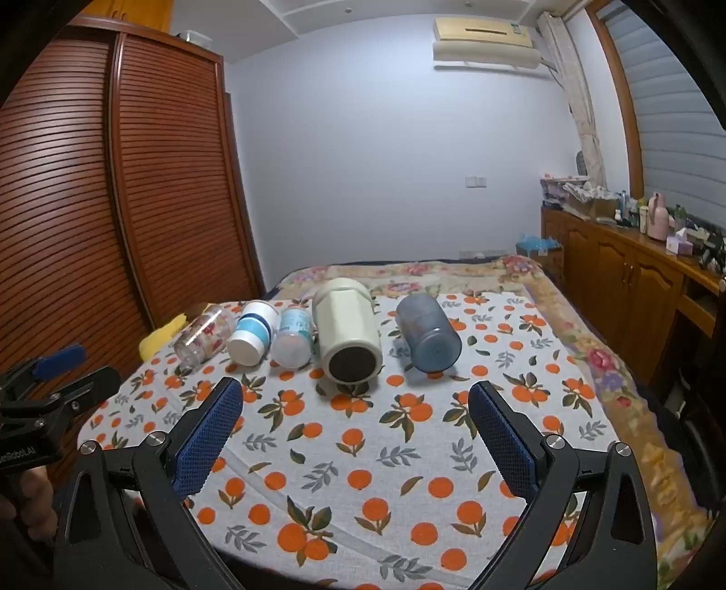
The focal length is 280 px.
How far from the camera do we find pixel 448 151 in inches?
74.99

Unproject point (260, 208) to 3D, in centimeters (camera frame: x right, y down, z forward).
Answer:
(-87.4, -86.0, 238.1)

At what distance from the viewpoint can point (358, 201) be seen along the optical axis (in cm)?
221.5

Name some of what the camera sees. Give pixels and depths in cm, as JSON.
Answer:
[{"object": "smoky blue translucent cup", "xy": [428, 332], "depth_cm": 30.7}, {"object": "cream faceted mug", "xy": [347, 336], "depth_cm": 30.0}]

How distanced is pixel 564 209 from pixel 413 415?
2.10 meters

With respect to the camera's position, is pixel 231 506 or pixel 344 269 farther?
pixel 344 269

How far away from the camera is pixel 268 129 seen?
204.8 cm

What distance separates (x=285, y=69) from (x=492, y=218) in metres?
2.24

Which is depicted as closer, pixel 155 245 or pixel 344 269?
pixel 155 245

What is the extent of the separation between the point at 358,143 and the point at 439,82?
0.88 meters

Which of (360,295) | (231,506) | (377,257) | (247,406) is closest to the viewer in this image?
(231,506)

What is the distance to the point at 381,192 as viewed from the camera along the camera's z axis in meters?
2.15

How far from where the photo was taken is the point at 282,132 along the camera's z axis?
6.717ft

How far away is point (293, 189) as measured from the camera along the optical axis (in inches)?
89.05

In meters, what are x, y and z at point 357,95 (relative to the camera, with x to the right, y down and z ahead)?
(0.020, -1.664, 1.823)

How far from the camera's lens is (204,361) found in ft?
1.30

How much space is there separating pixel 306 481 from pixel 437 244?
2.26m

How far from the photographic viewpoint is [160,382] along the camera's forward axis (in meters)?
0.35
